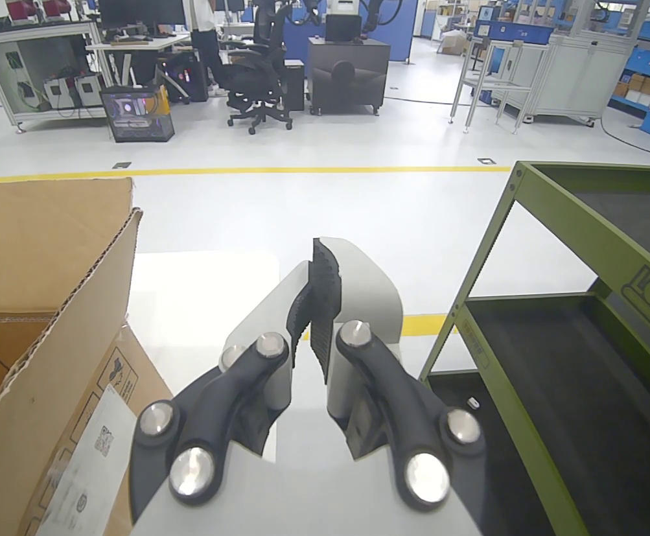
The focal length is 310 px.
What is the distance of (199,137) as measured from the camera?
8.896 feet

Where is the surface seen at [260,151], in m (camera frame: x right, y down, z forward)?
(-0.551, -0.943, 2.499)

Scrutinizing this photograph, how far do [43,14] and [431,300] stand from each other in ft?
15.256

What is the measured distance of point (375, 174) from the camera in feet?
7.456

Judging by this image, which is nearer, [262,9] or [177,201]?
[177,201]

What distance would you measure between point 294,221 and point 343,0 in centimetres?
221.0

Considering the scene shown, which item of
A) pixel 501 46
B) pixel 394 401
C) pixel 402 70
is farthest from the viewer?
pixel 402 70

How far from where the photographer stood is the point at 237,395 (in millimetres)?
73

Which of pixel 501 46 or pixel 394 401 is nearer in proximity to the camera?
pixel 394 401

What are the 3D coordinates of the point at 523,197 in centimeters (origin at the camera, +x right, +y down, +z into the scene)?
(31.9, -11.3, 50.0)

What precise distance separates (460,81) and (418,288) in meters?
2.362

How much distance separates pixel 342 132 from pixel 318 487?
3.068m

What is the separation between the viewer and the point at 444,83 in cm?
424.8

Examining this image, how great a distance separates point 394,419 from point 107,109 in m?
3.424

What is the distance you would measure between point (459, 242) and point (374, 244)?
0.480 m

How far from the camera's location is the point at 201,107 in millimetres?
3398

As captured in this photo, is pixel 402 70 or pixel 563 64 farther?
pixel 402 70

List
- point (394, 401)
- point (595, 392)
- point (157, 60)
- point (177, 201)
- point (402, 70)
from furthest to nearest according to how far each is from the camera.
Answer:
point (402, 70) → point (157, 60) → point (177, 201) → point (595, 392) → point (394, 401)

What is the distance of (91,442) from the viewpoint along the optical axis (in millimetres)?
205

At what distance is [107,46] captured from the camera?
2.402 meters

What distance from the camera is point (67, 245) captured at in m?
0.262

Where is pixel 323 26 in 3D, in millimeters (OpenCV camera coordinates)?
(-33, -2402, 2981)

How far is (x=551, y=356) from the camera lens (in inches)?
25.31
